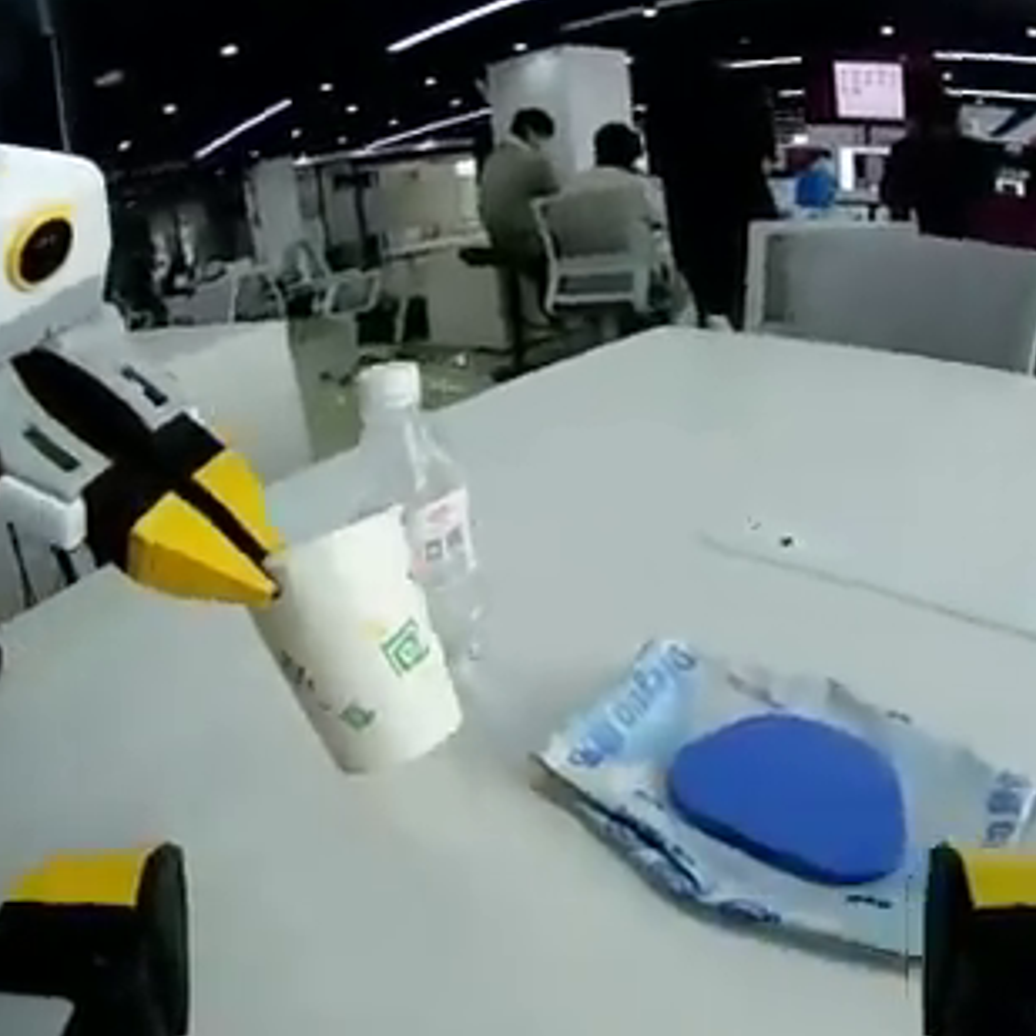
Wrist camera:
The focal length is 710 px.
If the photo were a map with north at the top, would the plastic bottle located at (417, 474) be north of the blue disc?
Yes.

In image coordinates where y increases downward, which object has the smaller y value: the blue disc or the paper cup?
The paper cup.

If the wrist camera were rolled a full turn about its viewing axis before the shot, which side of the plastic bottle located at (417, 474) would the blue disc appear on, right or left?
Right.

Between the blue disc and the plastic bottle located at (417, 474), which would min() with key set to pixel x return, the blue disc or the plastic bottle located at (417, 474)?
The plastic bottle.

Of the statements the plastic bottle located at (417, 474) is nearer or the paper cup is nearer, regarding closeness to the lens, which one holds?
The paper cup is nearer.

